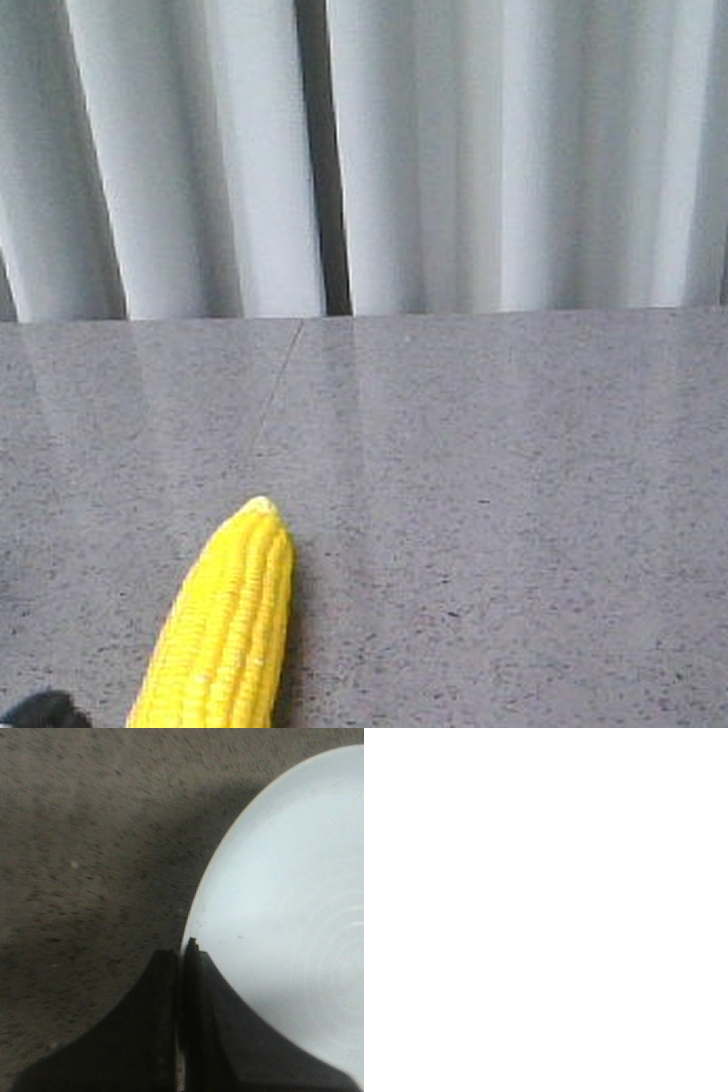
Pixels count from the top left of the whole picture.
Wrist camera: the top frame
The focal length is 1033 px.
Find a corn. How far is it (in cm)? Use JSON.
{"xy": [213, 657], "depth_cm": 37.4}
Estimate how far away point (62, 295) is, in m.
0.807
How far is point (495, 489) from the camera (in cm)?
55.4
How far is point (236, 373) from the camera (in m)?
0.699
